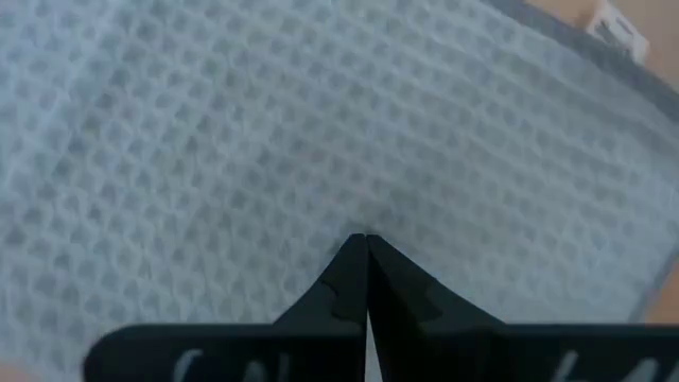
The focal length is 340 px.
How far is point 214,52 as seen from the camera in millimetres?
105

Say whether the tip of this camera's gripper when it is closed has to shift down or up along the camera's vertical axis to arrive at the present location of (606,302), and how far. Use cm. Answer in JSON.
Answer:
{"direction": "down", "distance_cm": 2.2}

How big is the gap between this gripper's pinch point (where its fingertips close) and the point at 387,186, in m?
0.02

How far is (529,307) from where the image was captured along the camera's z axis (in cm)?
12.1

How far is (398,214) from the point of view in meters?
0.11

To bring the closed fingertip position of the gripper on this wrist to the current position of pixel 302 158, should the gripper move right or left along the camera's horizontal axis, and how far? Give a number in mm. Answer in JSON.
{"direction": "left", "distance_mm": 22}

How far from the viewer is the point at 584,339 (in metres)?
0.04

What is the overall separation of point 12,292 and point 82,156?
0.150ft

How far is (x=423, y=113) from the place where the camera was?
11.3cm

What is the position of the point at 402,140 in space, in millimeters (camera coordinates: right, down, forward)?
(20, -16, 112)

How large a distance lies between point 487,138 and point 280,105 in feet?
0.23

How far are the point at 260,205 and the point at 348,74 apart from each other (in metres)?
0.05

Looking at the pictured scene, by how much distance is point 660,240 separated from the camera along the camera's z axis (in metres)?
0.12

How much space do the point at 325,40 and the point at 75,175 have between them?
0.09 m

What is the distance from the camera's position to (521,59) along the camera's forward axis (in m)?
0.12

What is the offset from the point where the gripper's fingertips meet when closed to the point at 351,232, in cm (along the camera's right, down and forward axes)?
(-0.7, -0.5, 0.3)

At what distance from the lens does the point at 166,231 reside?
0.11 metres

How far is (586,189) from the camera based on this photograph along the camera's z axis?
0.392ft

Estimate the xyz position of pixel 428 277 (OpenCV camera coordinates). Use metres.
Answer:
(0.019, 0.019, 0.076)

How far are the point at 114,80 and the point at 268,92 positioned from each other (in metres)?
0.05

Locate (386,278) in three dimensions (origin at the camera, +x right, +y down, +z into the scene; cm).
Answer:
(1.1, 2.0, 7.9)

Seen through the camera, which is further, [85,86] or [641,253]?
[641,253]

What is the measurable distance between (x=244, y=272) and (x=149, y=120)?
5.5 cm
